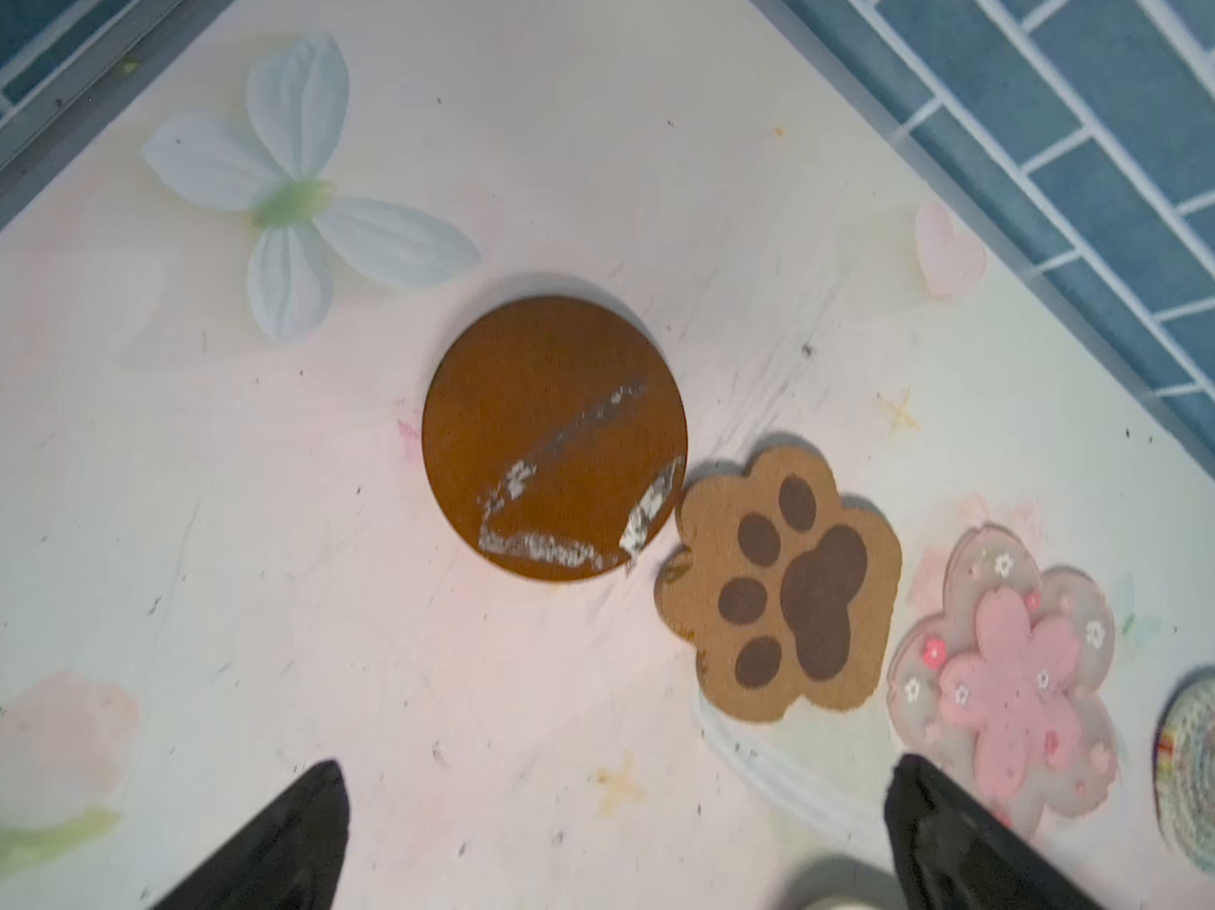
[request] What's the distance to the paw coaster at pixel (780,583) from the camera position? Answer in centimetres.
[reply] 26.2 centimetres
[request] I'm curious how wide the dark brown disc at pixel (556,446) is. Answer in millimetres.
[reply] 111 millimetres
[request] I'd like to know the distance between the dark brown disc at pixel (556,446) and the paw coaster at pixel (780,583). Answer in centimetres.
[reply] 12.3 centimetres
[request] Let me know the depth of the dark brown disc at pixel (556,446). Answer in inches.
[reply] 9.1 inches
